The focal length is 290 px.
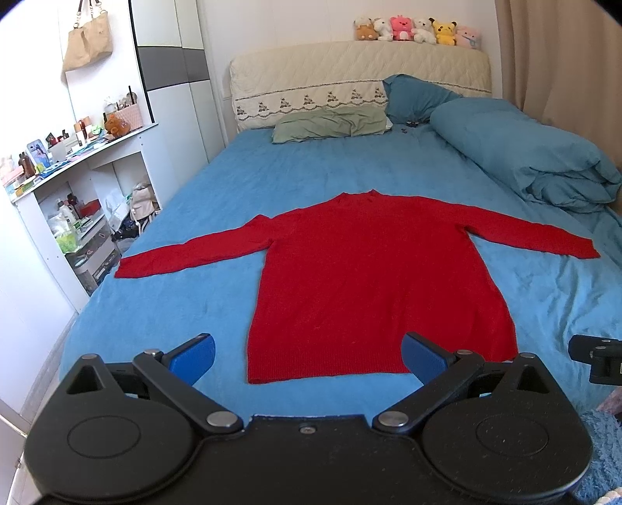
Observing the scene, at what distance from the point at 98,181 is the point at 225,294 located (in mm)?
1086

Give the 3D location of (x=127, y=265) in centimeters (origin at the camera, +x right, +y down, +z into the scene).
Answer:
(-45.3, -0.9, 61.9)

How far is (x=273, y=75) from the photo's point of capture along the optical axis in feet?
5.17

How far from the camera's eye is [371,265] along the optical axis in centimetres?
50.9

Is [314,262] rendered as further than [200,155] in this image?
No

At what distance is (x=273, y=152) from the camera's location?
1274 millimetres

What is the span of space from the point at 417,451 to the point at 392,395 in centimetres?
29.7

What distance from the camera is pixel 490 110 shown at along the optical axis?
36.33 inches

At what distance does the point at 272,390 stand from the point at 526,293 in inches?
17.71

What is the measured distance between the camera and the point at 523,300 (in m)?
0.39

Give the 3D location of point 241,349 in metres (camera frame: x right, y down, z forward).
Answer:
(-0.097, 0.116, 0.398)

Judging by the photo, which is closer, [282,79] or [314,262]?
[314,262]

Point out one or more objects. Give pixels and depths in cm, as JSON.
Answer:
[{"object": "red sweater", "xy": [373, 280], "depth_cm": 47.6}, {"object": "blue bed", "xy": [175, 310], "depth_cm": 48.4}]

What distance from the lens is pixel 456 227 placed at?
583mm

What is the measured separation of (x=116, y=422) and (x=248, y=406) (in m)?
0.30

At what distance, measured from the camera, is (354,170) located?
0.96 meters

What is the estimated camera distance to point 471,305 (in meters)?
0.40

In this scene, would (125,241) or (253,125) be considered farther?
(253,125)
